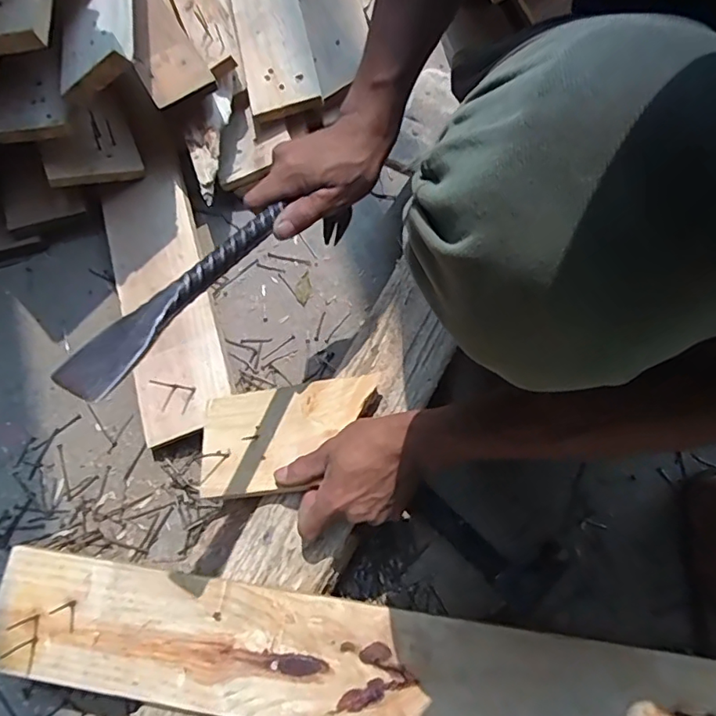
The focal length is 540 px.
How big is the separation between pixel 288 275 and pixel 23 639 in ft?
1.470

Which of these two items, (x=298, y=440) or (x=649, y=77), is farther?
(x=298, y=440)

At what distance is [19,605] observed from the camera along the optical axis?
1.638 feet

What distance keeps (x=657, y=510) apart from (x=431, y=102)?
512 millimetres

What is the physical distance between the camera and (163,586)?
0.491m

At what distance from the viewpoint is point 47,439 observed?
0.640 meters

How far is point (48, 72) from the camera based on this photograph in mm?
584

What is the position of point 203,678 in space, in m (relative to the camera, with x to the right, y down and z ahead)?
(-0.128, 0.264, 0.466)

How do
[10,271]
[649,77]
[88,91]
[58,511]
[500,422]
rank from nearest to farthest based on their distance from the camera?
[649,77] < [500,422] < [88,91] < [58,511] < [10,271]

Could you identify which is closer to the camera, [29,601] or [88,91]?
[29,601]

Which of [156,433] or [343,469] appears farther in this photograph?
[156,433]

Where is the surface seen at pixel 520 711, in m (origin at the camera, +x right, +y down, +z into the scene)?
(0.129, 0.279, 0.443)

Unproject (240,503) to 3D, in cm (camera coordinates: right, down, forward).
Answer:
(-11.4, 14.1, 53.7)

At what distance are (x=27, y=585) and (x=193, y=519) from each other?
0.160 m

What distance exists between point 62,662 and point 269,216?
0.420 m

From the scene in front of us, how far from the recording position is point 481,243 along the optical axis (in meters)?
0.155

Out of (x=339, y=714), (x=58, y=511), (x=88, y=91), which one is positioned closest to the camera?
(x=339, y=714)

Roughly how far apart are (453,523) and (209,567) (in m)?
0.248

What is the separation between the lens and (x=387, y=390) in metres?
0.541

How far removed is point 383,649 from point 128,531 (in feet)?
1.020

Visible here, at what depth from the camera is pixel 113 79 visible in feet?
1.762

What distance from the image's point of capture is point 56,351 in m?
0.677

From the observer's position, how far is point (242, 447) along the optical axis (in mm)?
524
